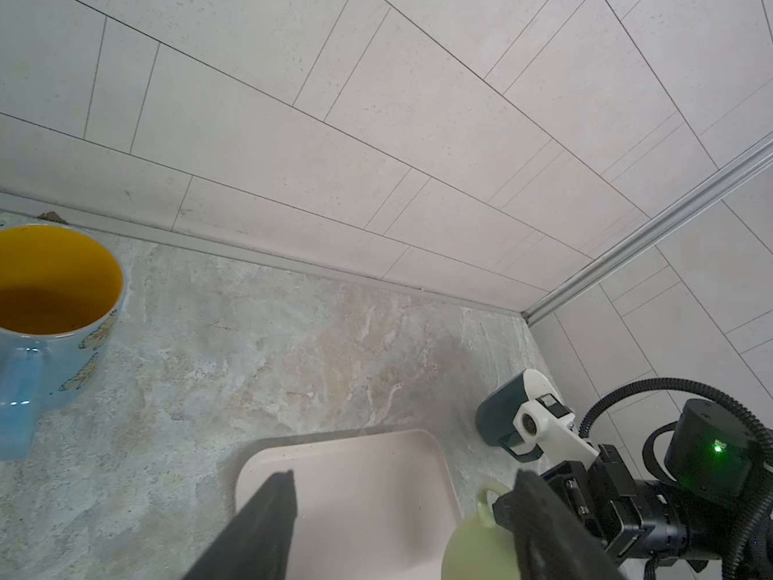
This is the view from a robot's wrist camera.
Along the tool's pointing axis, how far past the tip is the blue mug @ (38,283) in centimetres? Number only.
19.7
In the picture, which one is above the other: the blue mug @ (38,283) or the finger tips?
the blue mug @ (38,283)
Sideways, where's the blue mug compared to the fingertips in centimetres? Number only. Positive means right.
-27.1
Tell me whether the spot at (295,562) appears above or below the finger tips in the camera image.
below
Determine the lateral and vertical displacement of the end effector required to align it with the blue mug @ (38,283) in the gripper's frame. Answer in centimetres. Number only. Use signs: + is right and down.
[-27.1, 5.1]
